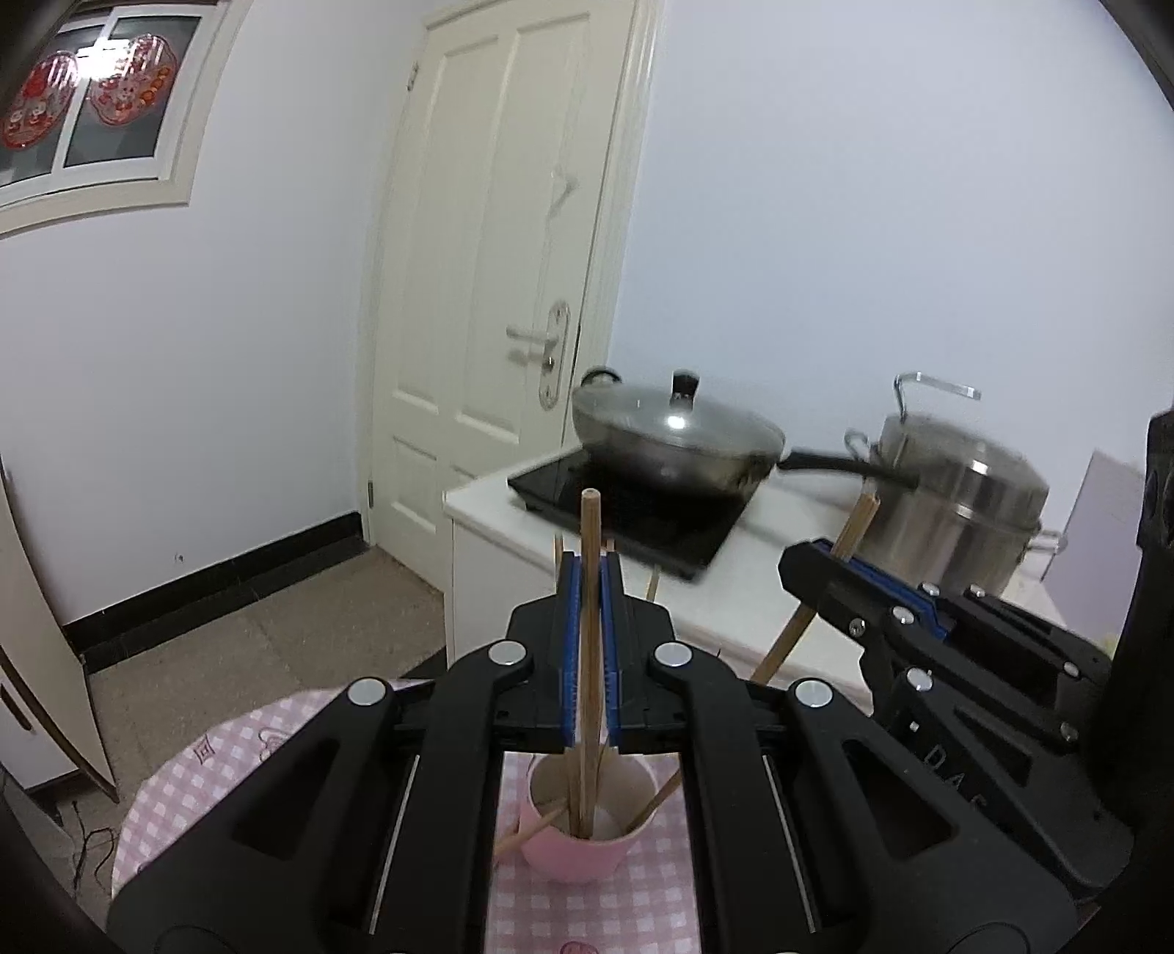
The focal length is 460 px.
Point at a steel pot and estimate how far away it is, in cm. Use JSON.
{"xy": [633, 439], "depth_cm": 53.7}
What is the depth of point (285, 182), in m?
0.97
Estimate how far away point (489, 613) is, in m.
0.58
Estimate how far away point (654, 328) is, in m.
0.89
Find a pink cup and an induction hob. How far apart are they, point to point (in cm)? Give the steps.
Pink cup: at (621, 773), depth ≈ 23.7 cm
Induction hob: at (670, 531), depth ≈ 52.9 cm
Difference in the image plane ≈ 13.3 cm
Depth difference = 52.9 - 23.7 = 29.2 cm
Distance = √(difference in the image plane² + depth difference²) = √(13.3² + 29.2²) = 32.1 cm
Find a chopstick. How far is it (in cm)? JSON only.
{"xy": [862, 514], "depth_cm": 11.7}
